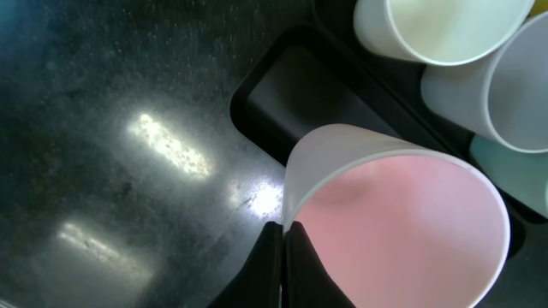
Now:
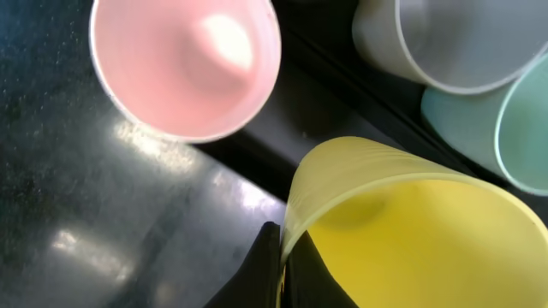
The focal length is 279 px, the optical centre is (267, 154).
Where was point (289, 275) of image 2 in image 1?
on the gripper
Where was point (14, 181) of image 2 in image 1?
[121, 184]
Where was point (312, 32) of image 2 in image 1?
[381, 82]
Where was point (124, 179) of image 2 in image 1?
[210, 189]
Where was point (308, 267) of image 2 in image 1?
on the gripper
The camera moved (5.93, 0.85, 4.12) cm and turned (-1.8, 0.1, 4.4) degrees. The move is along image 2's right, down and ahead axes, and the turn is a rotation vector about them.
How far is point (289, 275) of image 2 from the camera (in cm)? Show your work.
Same point in image 1: it moves with the camera, so can't triangulate
Depth ~ 7.0 cm
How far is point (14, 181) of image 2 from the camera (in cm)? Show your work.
Same point in image 1: (121, 184)
Lens distortion: small
Without the rotation = (121, 184) rotated by (1.8, -0.1, -4.4) degrees = (123, 186)
Disparity in x = 123 - 14 = 109 px
Pixels from centre = 123 - 267 = -144 px
Depth = (focal length * move right - pixels from centre * move ahead) / disparity = (279 * 5.93 - (-144) * 4.12) / 109 = (1654.47 - (-593.28)) / 109 = 2247.75 / 109 = 20.6 cm
